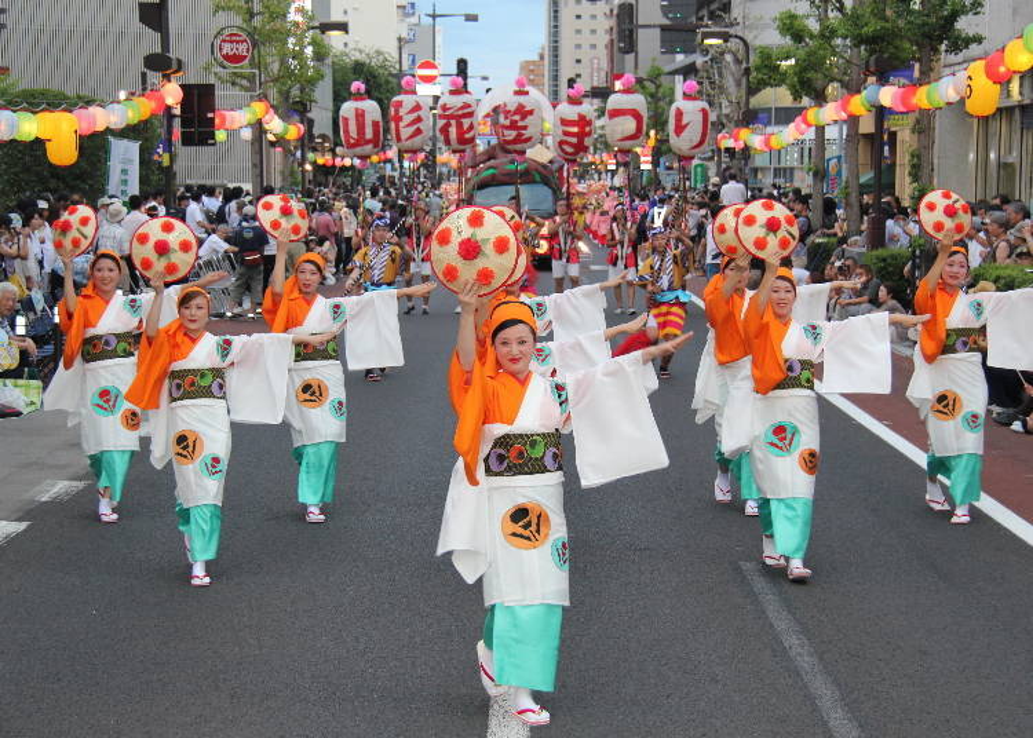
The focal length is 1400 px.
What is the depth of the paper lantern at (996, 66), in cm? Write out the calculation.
Opposite edges: (992, 53), (1002, 83)
Real span ≈ 32.4 cm
Apparent span = √((1002 − 992)² + (83 − 53)²) = 32 px
Distance = focal length × real span / apparent span = 1400 × 32.4 / 32 = 1417.5 cm
